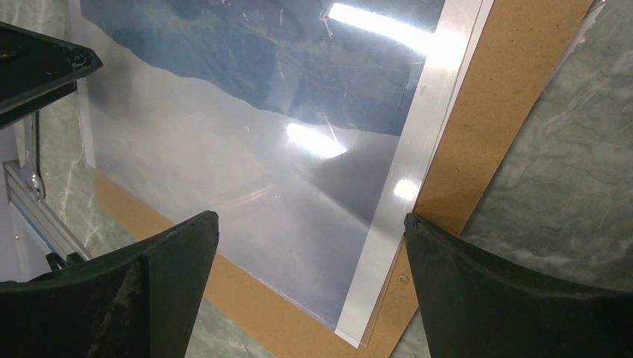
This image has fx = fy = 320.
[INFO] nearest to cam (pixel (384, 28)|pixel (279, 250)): Pixel (384, 28).
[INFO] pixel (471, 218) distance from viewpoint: 141 mm.
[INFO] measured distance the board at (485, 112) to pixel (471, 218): 46 mm.
